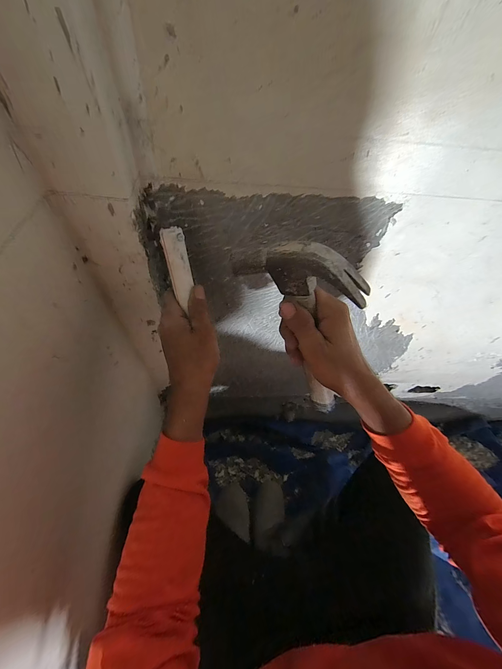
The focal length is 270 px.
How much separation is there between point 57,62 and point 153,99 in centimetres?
7.9

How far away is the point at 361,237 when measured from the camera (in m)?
0.379

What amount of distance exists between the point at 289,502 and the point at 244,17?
1.079m

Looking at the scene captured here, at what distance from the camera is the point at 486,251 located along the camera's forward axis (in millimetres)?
402

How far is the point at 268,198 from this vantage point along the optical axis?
32.8 cm

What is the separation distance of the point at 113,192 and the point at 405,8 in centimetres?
28.7

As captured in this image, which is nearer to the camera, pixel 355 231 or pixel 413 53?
pixel 413 53

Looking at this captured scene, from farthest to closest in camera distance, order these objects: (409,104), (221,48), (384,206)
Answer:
1. (384,206)
2. (409,104)
3. (221,48)

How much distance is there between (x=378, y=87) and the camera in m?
0.249

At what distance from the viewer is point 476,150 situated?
291mm

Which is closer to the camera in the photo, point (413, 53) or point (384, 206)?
point (413, 53)

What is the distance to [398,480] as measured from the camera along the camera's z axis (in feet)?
1.097

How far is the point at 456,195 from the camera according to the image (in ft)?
1.084

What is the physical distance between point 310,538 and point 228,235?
2.234 feet

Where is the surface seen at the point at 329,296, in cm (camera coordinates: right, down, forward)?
(7.8, -3.7, 26.4)

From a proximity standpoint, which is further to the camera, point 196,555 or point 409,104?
point 196,555

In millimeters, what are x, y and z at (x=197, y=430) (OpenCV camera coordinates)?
(-64, 115, 320)

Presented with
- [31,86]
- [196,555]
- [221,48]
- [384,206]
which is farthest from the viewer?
[384,206]

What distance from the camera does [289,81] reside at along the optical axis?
9.53 inches

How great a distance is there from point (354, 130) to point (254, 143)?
103mm

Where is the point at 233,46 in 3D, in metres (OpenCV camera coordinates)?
(-0.015, -0.241, 0.223)

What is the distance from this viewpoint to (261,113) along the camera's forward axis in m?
0.258

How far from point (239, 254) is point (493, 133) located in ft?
0.967
